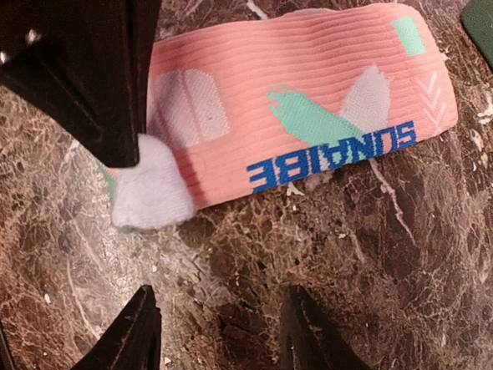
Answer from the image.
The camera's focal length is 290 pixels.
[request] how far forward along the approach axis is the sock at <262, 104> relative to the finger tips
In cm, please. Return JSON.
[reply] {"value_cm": 7.4}
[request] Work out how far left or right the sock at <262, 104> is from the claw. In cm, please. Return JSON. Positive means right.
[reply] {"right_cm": 1.7}
